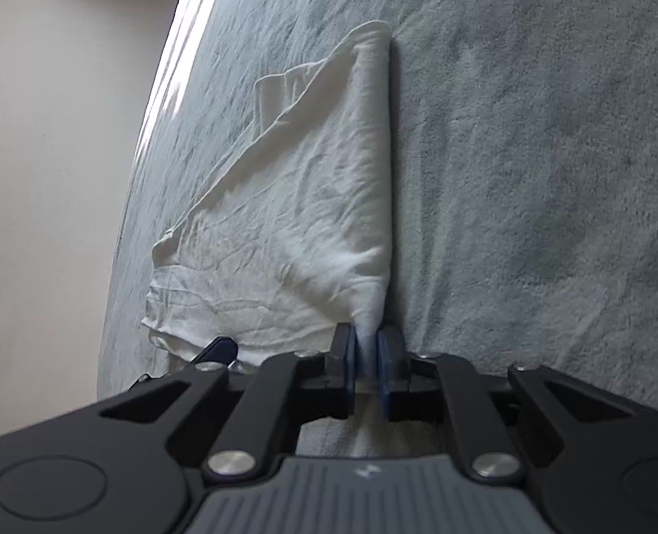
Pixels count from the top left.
**Question:** Does the point at <183, 166> or the point at <121, 194> sit farther from the camera?
**Answer:** point at <121, 194>

**Question:** How far is the point at <183, 166> to the point at <72, 340>, in m?
**Answer:** 1.41

**Question:** Looking at this photo, what's the depth of the point at <68, 236>, in m?
**Answer:** 1.66

